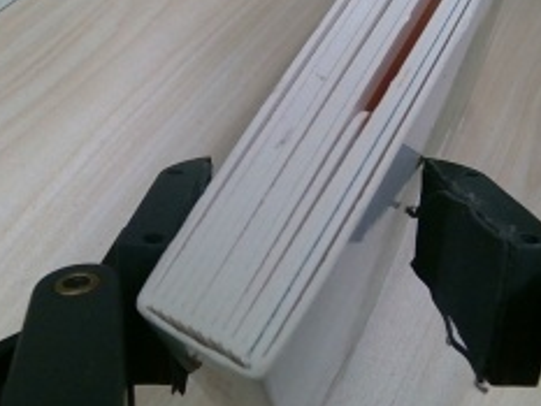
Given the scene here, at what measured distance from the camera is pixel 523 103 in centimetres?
24.0

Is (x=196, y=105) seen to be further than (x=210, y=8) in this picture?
No

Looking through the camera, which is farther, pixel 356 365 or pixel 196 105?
pixel 196 105

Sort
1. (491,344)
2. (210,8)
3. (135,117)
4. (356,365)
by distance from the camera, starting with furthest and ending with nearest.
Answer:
(210,8) → (135,117) → (356,365) → (491,344)

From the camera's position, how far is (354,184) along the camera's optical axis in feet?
0.246

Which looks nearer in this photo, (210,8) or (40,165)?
(40,165)

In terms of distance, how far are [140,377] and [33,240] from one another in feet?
0.397

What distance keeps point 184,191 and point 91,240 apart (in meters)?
0.110

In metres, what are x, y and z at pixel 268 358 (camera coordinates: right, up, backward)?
(0.000, -0.021, -0.069)

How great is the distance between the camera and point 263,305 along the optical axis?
0.071 metres

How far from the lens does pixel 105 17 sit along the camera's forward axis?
0.228 meters

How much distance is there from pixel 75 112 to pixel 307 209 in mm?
161

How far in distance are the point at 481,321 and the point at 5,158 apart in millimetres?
179

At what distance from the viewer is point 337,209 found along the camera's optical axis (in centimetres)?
7.4

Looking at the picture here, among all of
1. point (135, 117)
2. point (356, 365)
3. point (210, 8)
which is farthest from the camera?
point (210, 8)

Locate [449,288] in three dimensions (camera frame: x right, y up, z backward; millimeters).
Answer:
(31, -15, -88)

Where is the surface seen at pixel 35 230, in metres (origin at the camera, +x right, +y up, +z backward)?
(-0.084, -0.010, -0.183)

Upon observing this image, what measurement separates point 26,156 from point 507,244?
7.04 inches

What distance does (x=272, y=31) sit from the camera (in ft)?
0.781

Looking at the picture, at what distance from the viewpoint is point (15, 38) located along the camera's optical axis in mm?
217

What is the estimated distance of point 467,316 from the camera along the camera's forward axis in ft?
0.271

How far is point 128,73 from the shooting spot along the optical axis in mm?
217

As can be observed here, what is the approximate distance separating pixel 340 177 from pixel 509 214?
2.8 cm
